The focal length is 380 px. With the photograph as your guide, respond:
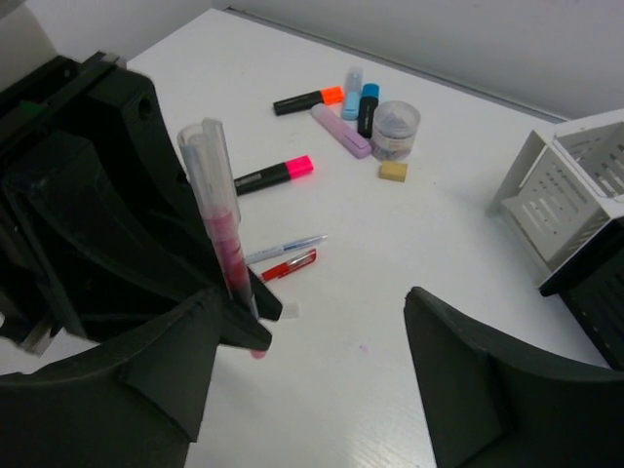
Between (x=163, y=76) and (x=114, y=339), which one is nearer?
(x=114, y=339)

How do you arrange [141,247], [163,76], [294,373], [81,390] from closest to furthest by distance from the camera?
[81,390], [141,247], [294,373], [163,76]

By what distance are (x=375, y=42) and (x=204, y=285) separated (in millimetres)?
679

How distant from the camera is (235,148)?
52.8 centimetres

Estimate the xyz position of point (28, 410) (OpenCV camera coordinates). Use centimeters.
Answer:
(-3.8, 2.3, 5.0)

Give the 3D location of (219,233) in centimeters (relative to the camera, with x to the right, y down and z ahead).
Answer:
(-3.3, -0.1, 12.9)

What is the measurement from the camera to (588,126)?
0.349 meters

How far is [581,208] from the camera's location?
0.327 metres

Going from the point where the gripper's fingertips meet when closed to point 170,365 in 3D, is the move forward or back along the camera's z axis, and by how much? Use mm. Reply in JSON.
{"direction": "back", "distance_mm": 51}

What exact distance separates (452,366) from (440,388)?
0.046ft

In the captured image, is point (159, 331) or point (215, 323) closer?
point (159, 331)

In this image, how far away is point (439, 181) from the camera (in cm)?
48.8

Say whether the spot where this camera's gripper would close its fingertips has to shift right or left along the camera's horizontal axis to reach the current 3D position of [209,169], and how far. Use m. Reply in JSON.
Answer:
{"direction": "left", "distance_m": 0.029}

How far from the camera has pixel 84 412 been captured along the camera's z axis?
2.44 inches

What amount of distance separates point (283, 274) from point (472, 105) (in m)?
0.393

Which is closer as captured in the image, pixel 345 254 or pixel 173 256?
pixel 173 256

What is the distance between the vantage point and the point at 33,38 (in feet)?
0.368

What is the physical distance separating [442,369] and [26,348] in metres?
0.153

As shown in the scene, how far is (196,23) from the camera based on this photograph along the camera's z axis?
0.721 metres

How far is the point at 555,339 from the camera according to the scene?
14.64 inches

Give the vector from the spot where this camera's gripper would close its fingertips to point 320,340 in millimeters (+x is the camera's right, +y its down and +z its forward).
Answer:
(5, 78, 227)

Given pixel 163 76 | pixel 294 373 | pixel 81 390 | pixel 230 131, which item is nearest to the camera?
pixel 81 390

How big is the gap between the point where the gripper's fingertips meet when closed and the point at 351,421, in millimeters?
234

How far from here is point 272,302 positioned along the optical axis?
0.185 meters

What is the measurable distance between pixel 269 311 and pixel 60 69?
0.125 meters

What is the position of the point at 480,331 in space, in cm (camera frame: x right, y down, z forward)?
(4.1, 2.4, 9.6)

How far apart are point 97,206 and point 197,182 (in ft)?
0.102
